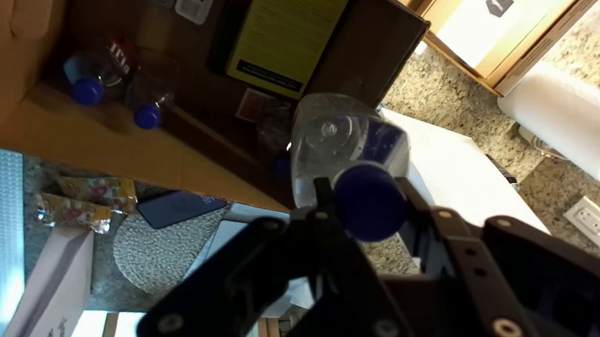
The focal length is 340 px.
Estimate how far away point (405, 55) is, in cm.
39.9
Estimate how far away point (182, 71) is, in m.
0.60
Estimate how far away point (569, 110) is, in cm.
64.8
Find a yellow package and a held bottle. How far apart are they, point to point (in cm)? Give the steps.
Yellow package: pixel (285, 42), depth ≈ 57.0 cm
Held bottle: pixel (328, 135), depth ≈ 19.4 cm
Offset across the image ≈ 19.7 cm
Depth offset = 57.0 − 19.4 = 37.6 cm
Total distance = √(offset across the image² + depth offset²) = √(19.7² + 37.6²) = 42.4 cm
